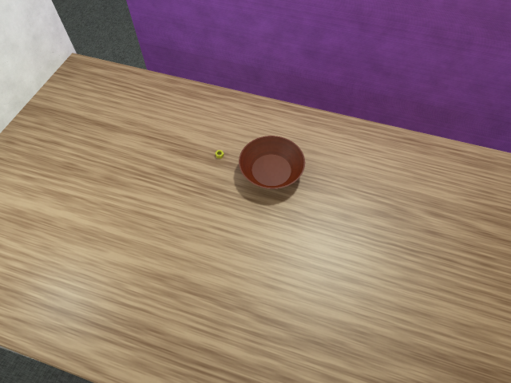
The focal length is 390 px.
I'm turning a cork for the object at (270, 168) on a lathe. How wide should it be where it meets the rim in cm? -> 12.6 cm
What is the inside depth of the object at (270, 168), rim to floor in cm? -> 3.0 cm
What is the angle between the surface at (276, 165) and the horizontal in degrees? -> 0°
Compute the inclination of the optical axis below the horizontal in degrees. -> 57°
